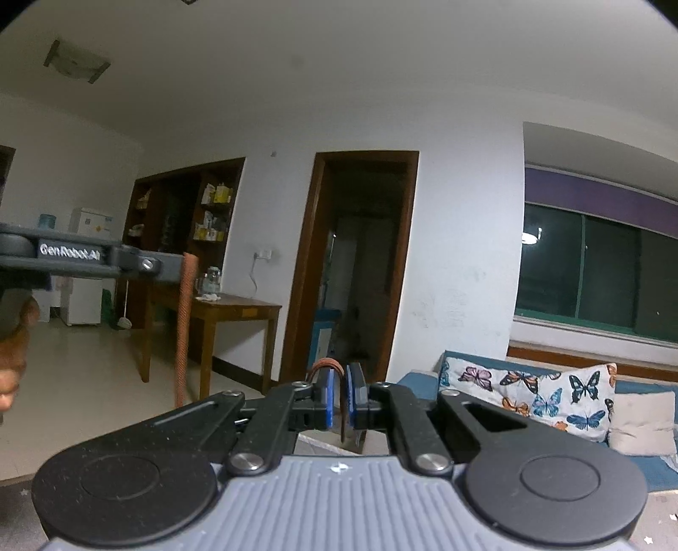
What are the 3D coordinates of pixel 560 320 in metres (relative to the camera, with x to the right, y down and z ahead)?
(1.883, 0.225, 2.199)

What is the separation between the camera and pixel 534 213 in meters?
2.33

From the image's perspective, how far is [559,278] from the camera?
87.94 inches

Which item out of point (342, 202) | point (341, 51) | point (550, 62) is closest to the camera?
point (550, 62)

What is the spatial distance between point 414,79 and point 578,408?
8.381 ft

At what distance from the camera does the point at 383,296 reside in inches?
174.18

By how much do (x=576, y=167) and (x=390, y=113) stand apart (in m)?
1.72

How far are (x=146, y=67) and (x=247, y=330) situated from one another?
110.86 inches

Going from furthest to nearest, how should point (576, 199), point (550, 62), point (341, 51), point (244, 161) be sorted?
point (244, 161) > point (576, 199) > point (341, 51) > point (550, 62)

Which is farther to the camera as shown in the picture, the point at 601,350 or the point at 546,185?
the point at 546,185

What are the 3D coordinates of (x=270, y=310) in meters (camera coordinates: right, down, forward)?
(-0.533, 0.125, 2.397)

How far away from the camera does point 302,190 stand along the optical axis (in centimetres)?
249.8

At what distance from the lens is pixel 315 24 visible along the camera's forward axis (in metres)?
1.59

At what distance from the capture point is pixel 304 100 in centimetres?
251.5

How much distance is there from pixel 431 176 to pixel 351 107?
0.96 metres

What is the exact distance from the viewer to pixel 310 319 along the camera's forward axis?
264.9cm

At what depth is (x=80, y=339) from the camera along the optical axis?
259.1 cm

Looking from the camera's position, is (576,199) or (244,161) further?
(244,161)

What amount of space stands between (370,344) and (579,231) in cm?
312.7

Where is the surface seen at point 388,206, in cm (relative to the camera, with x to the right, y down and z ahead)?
(50.9, -91.9, 317.5)

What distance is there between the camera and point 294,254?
250.1cm

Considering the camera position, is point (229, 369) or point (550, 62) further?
point (229, 369)

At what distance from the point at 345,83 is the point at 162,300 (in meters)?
2.28
